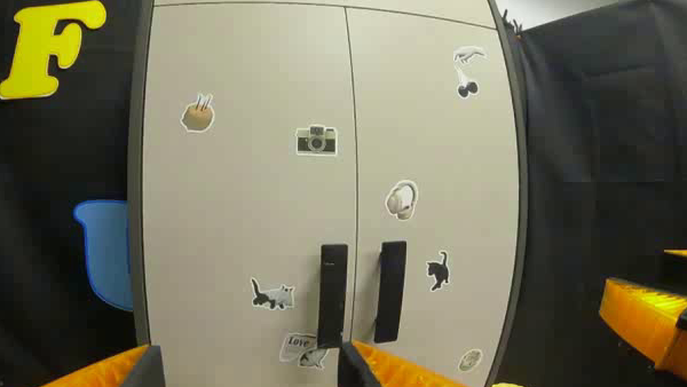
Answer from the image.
**Question:** Depth of the point at (115,40) from the viewer in centimetres? Tell me briefly.
**Answer:** Roughly 68 cm.

**Question:** Order the point at (455,348) and the point at (389,270) by distance to the camera: which is closest? Tell me briefly.
**Answer:** The point at (389,270) is closest.

**Question:** Compute the depth of the point at (163,149) in camera coordinates. I need it in centimetres. Tell me briefly.
**Answer:** Maybe 37 cm.

**Question:** I'd like the distance from the camera to the point at (463,192). I need it in centimetres. Tell me briefly.
**Answer:** Depth: 48 cm.

**Question:** the depth at the point at (49,246) in centimetres? Tell me briefly.
**Answer:** I'd say 63 cm.

**Question:** In this photo, does the point at (137,152) lie less than 20 cm from the point the shot was taken from? Answer yes or no.
**Answer:** No

